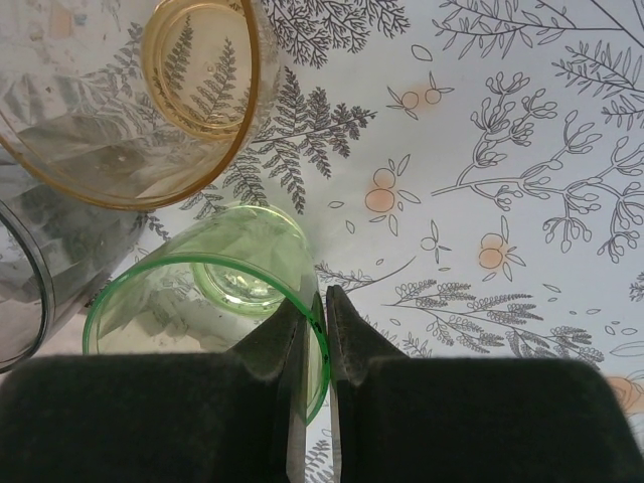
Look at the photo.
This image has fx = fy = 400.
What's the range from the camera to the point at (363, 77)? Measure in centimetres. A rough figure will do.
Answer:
From where the picture was taken, the point at (363, 77) is about 16 centimetres away.
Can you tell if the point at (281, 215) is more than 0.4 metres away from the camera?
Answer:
No
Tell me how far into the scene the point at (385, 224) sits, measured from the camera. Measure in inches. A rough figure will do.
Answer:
The point at (385, 224) sits 7 inches from the camera.
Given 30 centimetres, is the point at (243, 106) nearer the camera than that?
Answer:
Yes
